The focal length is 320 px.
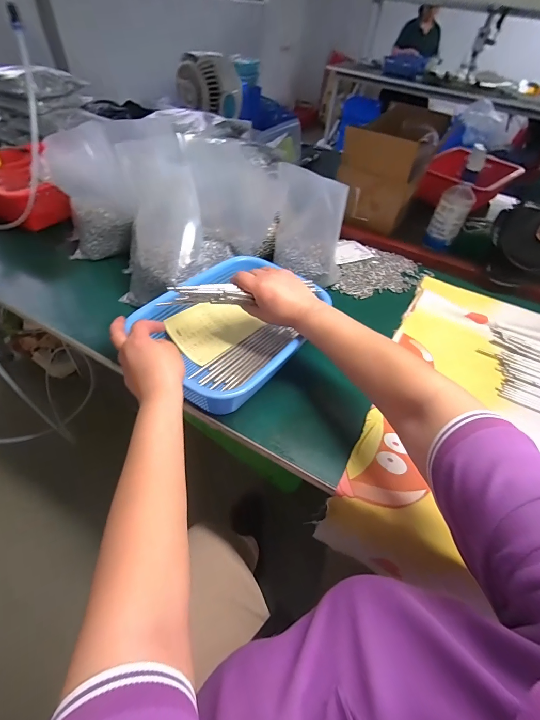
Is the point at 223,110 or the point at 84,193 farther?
the point at 223,110

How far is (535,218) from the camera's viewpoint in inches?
24.10

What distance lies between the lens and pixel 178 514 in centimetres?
28.3

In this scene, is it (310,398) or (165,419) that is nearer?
(165,419)

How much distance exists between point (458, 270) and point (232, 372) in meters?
0.59

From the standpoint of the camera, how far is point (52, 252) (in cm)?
70.7

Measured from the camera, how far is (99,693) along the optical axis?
17.6cm

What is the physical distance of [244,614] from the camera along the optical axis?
496 mm

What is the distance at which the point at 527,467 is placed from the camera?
0.23 metres

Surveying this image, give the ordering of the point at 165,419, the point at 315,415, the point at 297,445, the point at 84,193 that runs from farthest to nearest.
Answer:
the point at 84,193 > the point at 315,415 > the point at 297,445 > the point at 165,419

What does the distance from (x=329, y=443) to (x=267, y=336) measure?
20.3 cm

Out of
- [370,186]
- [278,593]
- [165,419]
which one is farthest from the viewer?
[278,593]

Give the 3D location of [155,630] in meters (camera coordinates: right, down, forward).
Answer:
(-0.075, 0.177, 0.212)

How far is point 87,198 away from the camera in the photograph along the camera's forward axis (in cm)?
59.6

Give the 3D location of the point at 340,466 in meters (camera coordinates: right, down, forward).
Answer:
(0.090, 0.136, 0.412)

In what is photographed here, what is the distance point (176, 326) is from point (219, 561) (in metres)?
0.40

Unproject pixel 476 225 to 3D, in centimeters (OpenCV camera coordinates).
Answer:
(51.7, -33.6, 81.2)

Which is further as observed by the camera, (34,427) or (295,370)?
(34,427)

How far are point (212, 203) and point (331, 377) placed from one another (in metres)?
0.43

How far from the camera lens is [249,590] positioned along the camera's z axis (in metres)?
0.55

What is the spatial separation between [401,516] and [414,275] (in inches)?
21.06

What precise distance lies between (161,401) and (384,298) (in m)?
0.51

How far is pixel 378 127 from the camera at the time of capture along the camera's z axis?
95.0 centimetres
